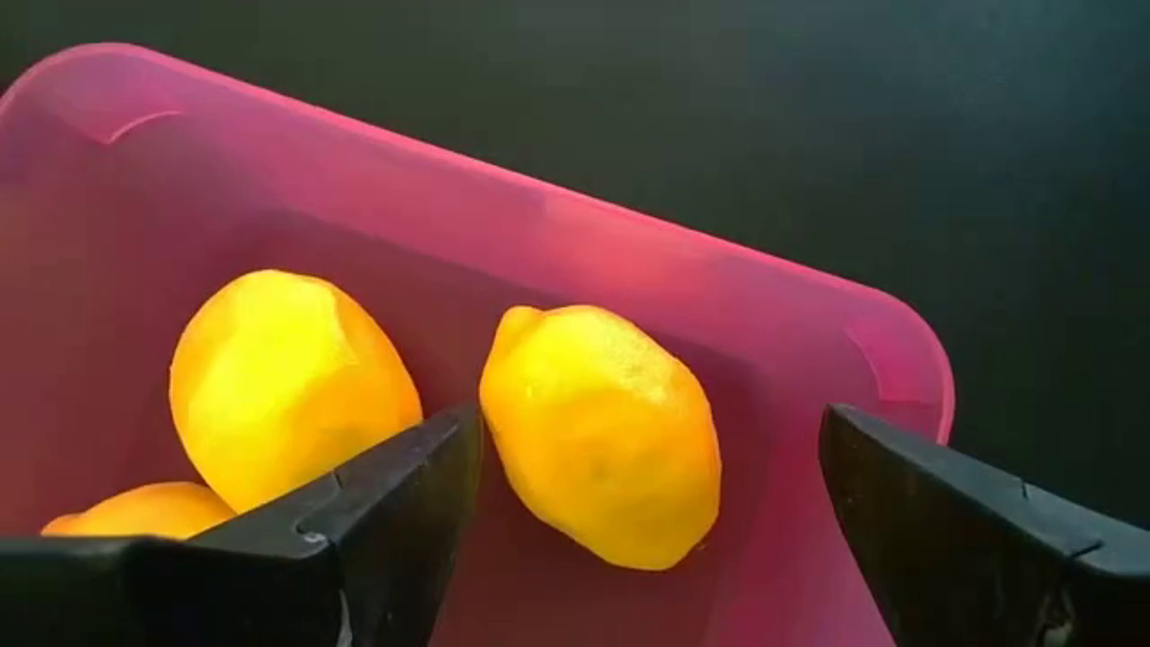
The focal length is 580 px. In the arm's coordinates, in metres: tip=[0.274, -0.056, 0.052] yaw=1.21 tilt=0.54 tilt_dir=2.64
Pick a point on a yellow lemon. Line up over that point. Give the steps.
Yellow lemon: pixel (602, 457)
Spot straight below the gripper: (622, 432)
Gap right in the picture ≈ -0.005 m
Gap up in the picture ≈ -0.005 m
Picture right, in the arm's axes = (cos(yaw), sin(yaw)) = (cos(1.21), sin(1.21)) = (0.353, 0.936)
Picture up, in the arm's axes = (-sin(yaw), cos(yaw)) = (-0.936, 0.353)
Move = gap right × picture right + gap up × picture up = -0.005 × (0.353, 0.936) + (-0.005) × (-0.936, 0.353) = (0.003, -0.006) m
New position = tip + move = (0.274, -0.056) + (0.003, -0.006) = (0.277, -0.062) m
Length of the move = √(0.003² + (-0.006)²) = 0.007 m
Lined up before moving (within 0.02 m)? 0.007 < 0.02, so yes
